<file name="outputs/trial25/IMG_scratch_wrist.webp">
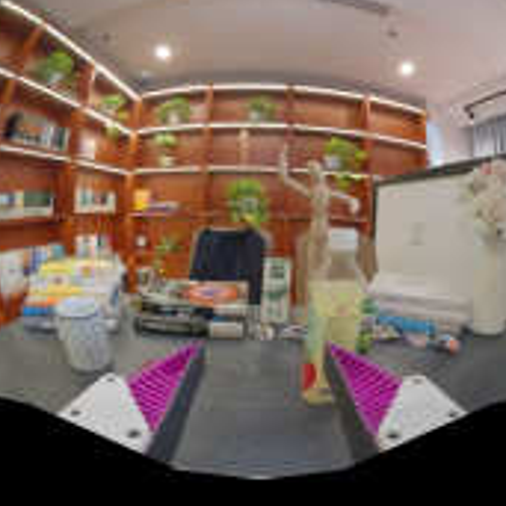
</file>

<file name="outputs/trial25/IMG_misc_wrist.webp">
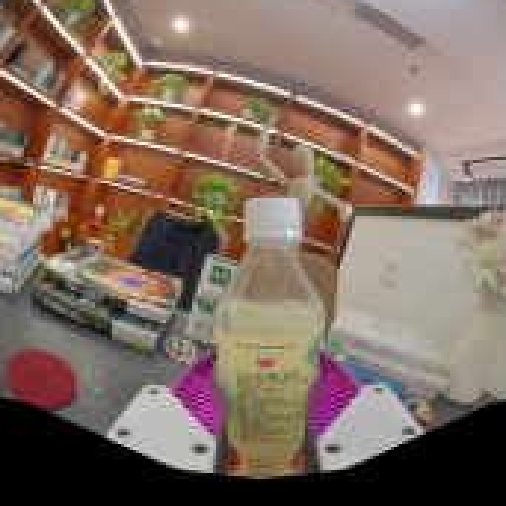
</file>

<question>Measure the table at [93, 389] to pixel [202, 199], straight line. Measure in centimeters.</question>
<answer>about 203 centimeters</answer>
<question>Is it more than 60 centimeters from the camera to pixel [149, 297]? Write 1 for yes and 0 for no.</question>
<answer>0</answer>
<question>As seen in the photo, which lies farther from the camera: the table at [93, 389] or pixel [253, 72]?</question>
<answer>pixel [253, 72]</answer>
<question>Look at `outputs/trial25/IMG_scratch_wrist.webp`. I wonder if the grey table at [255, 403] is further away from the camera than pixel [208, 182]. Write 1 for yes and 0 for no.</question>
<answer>0</answer>
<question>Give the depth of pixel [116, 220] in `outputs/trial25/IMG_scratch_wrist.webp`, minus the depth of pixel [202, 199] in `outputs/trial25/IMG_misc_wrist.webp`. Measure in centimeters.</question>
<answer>46 centimeters</answer>
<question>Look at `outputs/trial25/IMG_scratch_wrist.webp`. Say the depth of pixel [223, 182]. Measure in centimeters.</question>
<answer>about 249 centimeters</answer>
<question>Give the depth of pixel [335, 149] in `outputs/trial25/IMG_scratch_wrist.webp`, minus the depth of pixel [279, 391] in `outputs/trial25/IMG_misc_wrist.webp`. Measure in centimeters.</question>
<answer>209 centimeters</answer>
